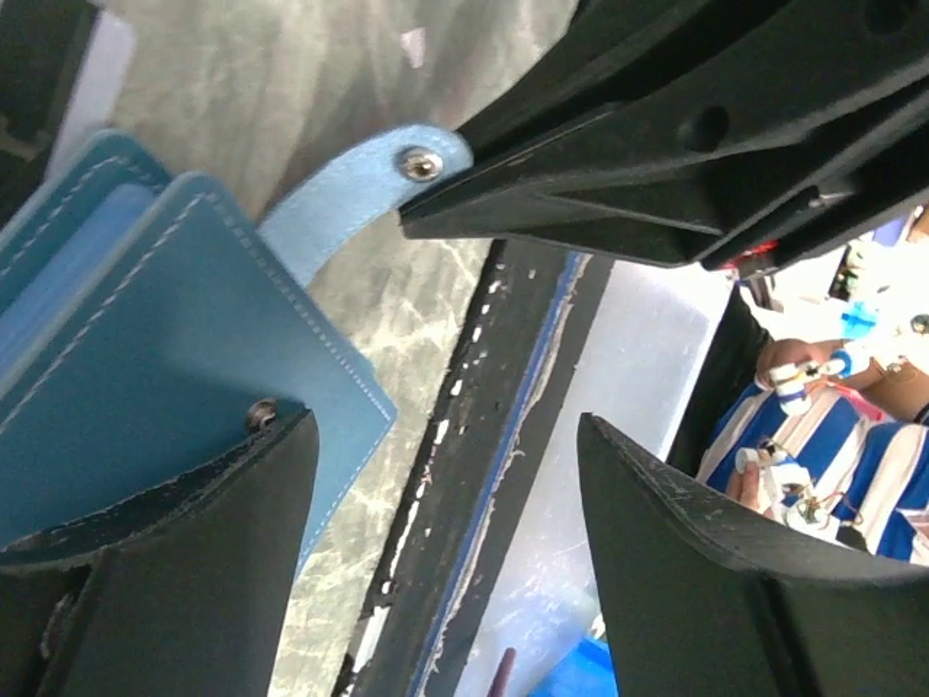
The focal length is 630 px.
tool tip to the card holder at (128, 320), distance please
[a] 3 inches
[b] 5 inches

[a]

